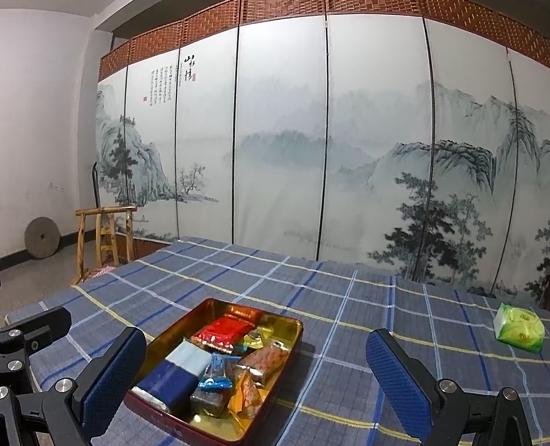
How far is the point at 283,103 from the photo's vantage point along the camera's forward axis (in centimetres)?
121.9

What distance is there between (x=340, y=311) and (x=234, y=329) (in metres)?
0.238

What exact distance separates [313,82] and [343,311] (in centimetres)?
107.2

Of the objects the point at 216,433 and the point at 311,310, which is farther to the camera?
the point at 311,310

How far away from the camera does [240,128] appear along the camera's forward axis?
1337 millimetres

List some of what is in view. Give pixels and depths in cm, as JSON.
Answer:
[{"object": "checked counter", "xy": [360, 394], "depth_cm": 28.9}, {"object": "blue-wrapped sweet", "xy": [216, 384], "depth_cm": 25.9}, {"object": "blue-and-white pack", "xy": [173, 373], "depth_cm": 26.1}, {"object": "red pack", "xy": [222, 330], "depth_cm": 35.9}]

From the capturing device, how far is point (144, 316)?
1.415 ft

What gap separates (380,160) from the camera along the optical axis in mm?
1088

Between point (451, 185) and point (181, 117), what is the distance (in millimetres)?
1544

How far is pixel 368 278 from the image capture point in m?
0.669

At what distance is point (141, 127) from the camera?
1.636 metres

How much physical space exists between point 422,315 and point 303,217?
0.862 metres

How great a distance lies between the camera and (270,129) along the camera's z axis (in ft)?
4.177

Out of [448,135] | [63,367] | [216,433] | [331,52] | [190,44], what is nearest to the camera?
[216,433]

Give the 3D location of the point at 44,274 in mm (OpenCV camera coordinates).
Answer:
(-2202, 424, 1763)

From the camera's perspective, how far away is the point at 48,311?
9.8 cm

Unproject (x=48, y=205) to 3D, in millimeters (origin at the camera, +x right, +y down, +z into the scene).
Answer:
(-2577, -301, 2187)

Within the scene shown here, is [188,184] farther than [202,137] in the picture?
Yes
